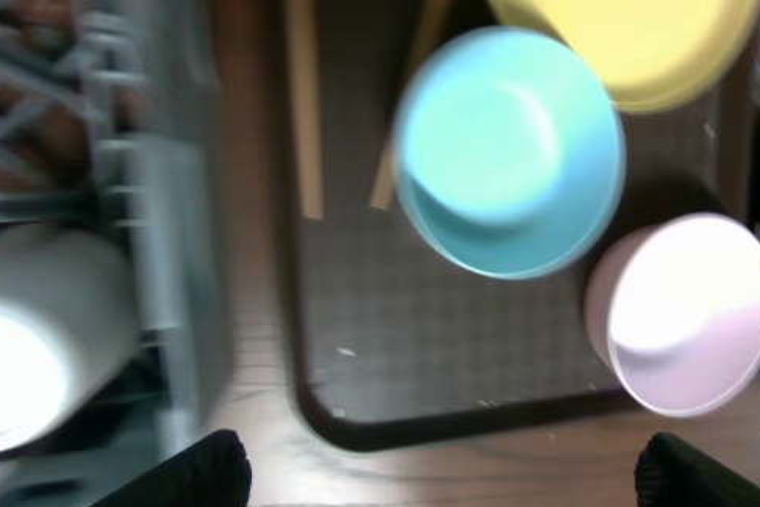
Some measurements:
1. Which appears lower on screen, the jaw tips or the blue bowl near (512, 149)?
The jaw tips.
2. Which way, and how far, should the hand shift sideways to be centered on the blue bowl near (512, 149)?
4 centimetres to the right.
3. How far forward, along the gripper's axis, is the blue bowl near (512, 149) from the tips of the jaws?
23 centimetres.
